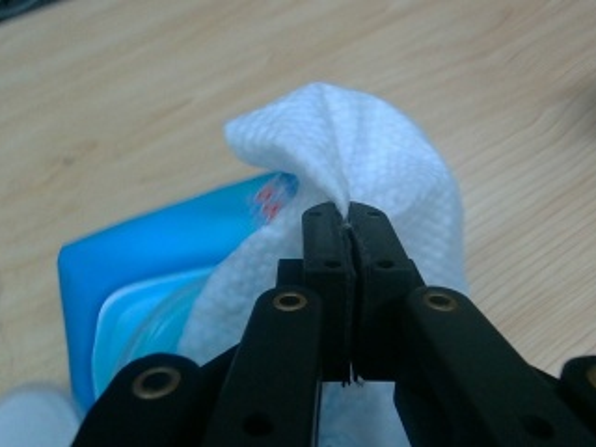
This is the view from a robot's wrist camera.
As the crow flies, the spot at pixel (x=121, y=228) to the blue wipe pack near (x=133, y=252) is 0.6 inches.
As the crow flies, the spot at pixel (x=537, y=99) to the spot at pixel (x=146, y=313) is 10.6 inches.
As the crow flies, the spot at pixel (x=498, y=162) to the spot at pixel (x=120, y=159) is 9.5 inches.
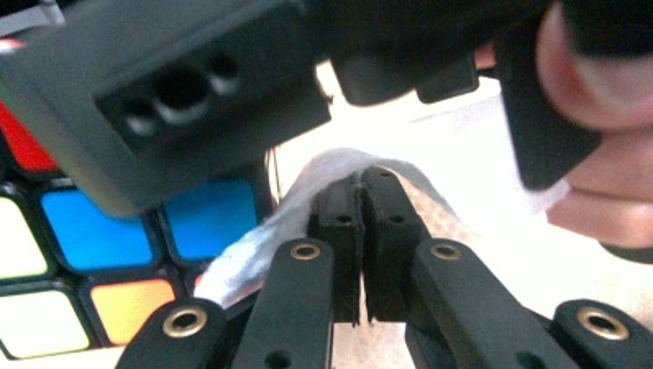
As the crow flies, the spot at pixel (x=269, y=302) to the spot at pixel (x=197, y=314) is 0.6 inches.
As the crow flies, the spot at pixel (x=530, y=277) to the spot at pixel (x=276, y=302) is 7.1 inches.
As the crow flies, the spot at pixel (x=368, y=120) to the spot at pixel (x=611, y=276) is 8.3 inches.
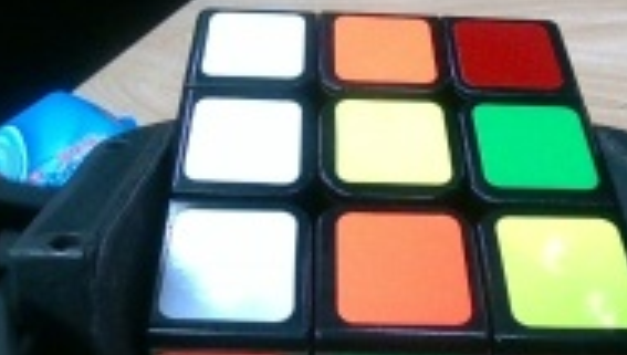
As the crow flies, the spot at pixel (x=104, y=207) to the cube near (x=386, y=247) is 1.2 inches.
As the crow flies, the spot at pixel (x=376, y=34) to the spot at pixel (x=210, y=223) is 1.5 inches.
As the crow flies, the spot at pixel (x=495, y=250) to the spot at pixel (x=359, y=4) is 17.4 inches.
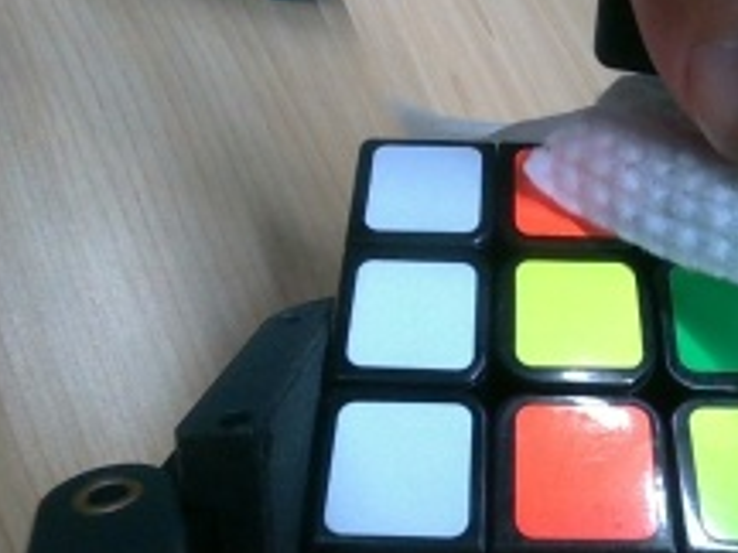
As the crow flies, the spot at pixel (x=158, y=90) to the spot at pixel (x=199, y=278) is 2.3 inches.
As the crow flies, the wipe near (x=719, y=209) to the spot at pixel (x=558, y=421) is 1.5 inches.
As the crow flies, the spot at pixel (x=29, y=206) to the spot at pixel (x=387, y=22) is 7.4 inches.
